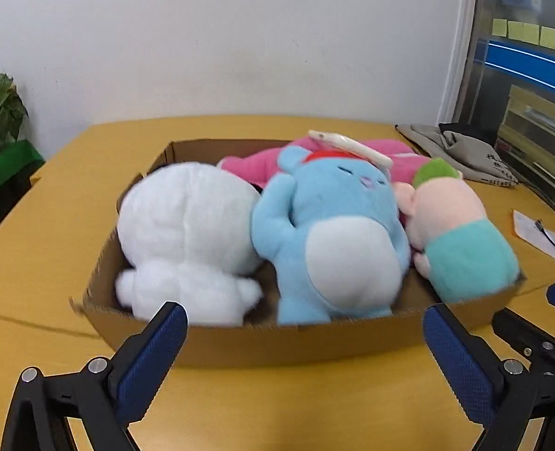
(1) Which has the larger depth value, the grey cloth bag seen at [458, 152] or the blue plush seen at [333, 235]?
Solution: The grey cloth bag is deeper.
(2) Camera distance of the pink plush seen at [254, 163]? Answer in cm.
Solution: 41.5 centimetres.
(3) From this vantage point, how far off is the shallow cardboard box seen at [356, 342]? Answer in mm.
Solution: About 224 millimetres.
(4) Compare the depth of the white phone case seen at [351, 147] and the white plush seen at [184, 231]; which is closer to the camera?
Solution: The closer one is the white plush.
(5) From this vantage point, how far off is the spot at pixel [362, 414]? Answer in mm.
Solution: Roughly 203 millimetres.
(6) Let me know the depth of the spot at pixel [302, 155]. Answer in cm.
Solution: It's roughly 29.1 centimetres from the lens.
